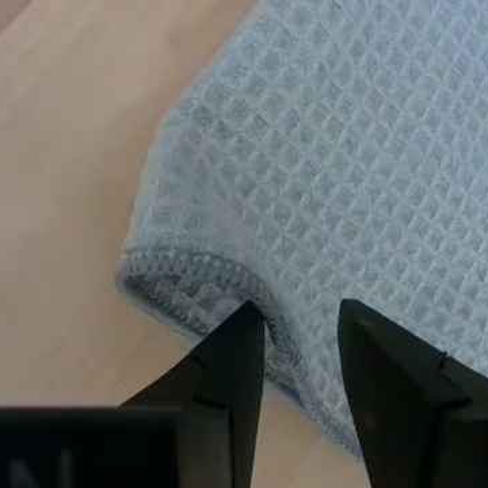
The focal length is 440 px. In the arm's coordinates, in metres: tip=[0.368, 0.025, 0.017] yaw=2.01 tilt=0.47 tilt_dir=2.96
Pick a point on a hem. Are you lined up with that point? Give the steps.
Hem: at (292, 355)
Where the gripper would land: (285, 319)
Gap right in the picture ≈ 0.004 m
Gap up in the picture ≈ -0.011 m
Picture right, in the arm's axes = (cos(yaw), sin(yaw)) = (cos(2.01), sin(2.01)) = (-0.425, 0.905)
Picture up, in the arm's axes = (-sin(yaw), cos(yaw)) = (-0.905, -0.425)
Move = gap right × picture right + gap up × picture up = 0.004 × (-0.425, 0.905) + (-0.011) × (-0.905, -0.425) = (0.008, 0.008) m
Goal = tip + move = (0.368, 0.025) + (0.008, 0.008) = (0.376, 0.033) m
Distance to move = √(0.008² + 0.008²) = 0.011 m
Lined up (within 0.02 m)? 0.011 < 0.02, so yes
